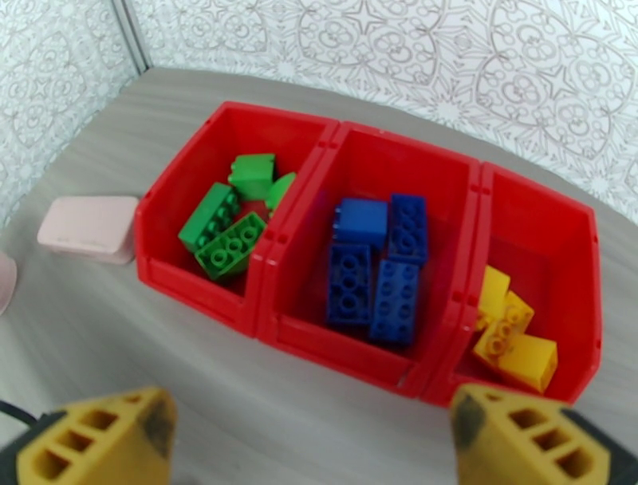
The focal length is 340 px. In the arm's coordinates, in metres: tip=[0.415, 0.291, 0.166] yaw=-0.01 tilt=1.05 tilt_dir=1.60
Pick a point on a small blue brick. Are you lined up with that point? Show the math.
Small blue brick: at (351, 262)
Spot straight below the gripper: (337, 424)
Offset right in the picture ≈ 0.015 m
Offset up in the picture ≈ 0.122 m
Picture right, in the arm's axes = (cos(yaw), sin(yaw)) = (cos(-0.01), sin(-0.01)) = (1.000, -0.010)
Picture up, in the arm's axes = (-sin(yaw), cos(yaw)) = (0.010, 1.000)
Move = offset right * picture right + offset up * picture up = 0.015 * (1.000, -0.010) + 0.122 * (0.010, 1.000) = (0.016, 0.122) m
Target = tip + move = (0.415, 0.291) + (0.016, 0.122) = (0.431, 0.413) m
Length of the move = sqrt(0.016^2 + 0.122^2) = 0.123 m
Lined up (within 0.02 m)? 0.123 >= 0.02, so no
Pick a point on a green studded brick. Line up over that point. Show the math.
Green studded brick: at (254, 171)
Spot straight below the gripper: (337, 424)
Offset right in the picture ≈ -0.067 m
Offset up in the picture ≈ 0.213 m
Picture right, in the arm's axes = (cos(yaw), sin(yaw)) = (cos(-0.01), sin(-0.01)) = (1.000, -0.010)
Picture up, in the arm's axes = (-sin(yaw), cos(yaw)) = (0.010, 1.000)
Move = offset right * picture right + offset up * picture up = -0.067 * (1.000, -0.010) + 0.213 * (0.010, 1.000) = (-0.065, 0.214) m
Target = tip + move = (0.415, 0.291) + (-0.065, 0.214) = (0.350, 0.505) m
Length of the move = sqrt((-0.065)^2 + 0.214^2) = 0.224 m
Lined up before the move (within 0.02 m)? 0.224 >= 0.02, so no
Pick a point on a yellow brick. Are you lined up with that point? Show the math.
Yellow brick: at (528, 360)
Spot straight below the gripper: (337, 424)
Offset right in the picture ≈ 0.140 m
Offset up in the picture ≈ 0.023 m
Picture right, in the arm's axes = (cos(yaw), sin(yaw)) = (cos(-0.01), sin(-0.01)) = (1.000, -0.010)
Picture up, in the arm's axes = (-sin(yaw), cos(yaw)) = (0.010, 1.000)
Move = offset right * picture right + offset up * picture up = 0.140 * (1.000, -0.010) + 0.023 * (0.010, 1.000) = (0.140, 0.022) m
Target = tip + move = (0.415, 0.291) + (0.140, 0.022) = (0.555, 0.313) m
Length of the move = sqrt(0.140^2 + 0.022^2) = 0.142 m
Lined up (within 0.02 m)? 0.142 >= 0.02, so no
